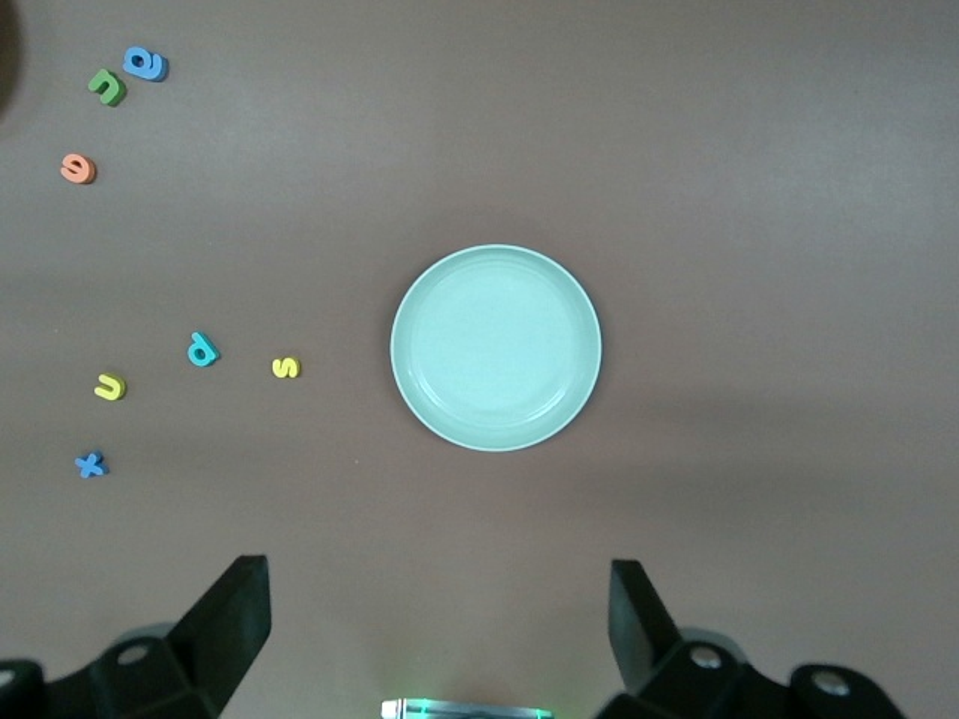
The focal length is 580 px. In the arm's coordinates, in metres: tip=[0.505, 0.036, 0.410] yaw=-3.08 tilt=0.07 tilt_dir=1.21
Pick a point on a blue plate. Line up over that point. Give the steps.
Blue plate: at (495, 343)
Spot straight below the gripper: (479, 348)
Error right in the picture ≈ 0.015 m
Error up in the picture ≈ 0.004 m
Picture right, in the arm's axes = (cos(yaw), sin(yaw)) = (cos(-3.08), sin(-3.08)) = (-0.998, -0.062)
Picture up, in the arm's axes = (-sin(yaw), cos(yaw)) = (0.062, -0.998)
Move = error right × picture right + error up × picture up = 0.015 × (-0.998, -0.062) + 0.004 × (0.062, -0.998) = (-0.015, -0.005) m
Goal = tip + move = (0.505, 0.036) + (-0.015, -0.005) = (0.490, 0.031) m
Length of the move = √((-0.015)² + (-0.005)²) = 0.016 m
Lined up before the move (within 0.02 m)? 0.016 < 0.02, so yes
